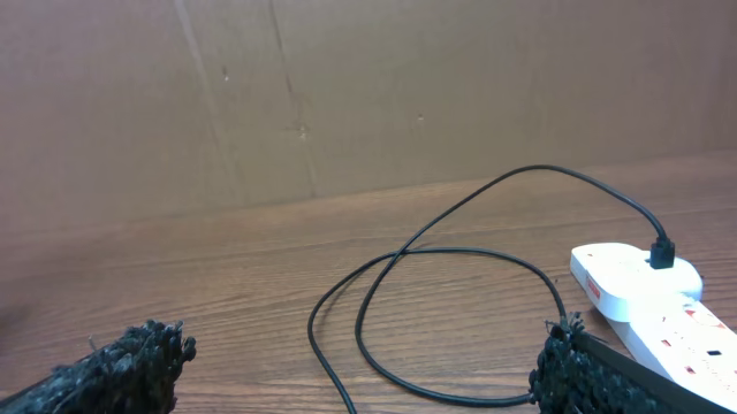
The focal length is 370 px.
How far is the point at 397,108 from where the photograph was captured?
1.914 ft

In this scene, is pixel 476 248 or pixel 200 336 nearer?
pixel 200 336

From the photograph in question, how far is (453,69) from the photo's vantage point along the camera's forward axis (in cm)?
55.2

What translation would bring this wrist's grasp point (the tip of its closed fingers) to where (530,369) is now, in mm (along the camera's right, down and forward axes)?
(126, 91, 189)

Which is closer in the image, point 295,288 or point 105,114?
point 295,288

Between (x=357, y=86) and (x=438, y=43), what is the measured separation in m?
0.133

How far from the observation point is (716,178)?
482 mm

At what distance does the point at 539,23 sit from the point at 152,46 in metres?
0.576

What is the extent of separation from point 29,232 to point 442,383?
0.878m

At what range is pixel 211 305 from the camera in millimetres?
428

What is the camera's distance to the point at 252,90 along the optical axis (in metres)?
0.591

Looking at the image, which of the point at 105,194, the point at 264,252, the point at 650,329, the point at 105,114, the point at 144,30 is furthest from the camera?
the point at 105,194

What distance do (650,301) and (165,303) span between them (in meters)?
0.485

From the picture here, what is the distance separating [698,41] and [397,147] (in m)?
0.435

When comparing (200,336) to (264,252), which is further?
(264,252)

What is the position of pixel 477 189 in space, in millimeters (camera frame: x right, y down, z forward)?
(174, -25, 580)

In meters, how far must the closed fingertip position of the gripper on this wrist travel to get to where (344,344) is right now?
0.262

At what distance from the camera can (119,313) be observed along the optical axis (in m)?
0.446

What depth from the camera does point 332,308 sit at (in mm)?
387

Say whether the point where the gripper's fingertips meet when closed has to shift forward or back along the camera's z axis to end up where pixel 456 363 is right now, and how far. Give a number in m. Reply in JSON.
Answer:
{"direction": "forward", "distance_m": 0.205}

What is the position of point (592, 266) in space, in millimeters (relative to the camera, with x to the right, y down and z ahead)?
(187, 50, 305)

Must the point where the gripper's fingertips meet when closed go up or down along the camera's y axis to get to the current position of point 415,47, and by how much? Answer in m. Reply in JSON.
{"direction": "up", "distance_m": 0.265}

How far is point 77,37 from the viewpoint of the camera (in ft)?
1.897

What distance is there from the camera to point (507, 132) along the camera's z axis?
583 mm

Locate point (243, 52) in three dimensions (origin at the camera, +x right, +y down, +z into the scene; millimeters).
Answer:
(-185, -234, 568)

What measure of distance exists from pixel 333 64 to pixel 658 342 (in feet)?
1.648

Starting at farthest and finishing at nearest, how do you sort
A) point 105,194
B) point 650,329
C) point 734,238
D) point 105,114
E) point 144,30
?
point 105,194 → point 105,114 → point 144,30 → point 734,238 → point 650,329
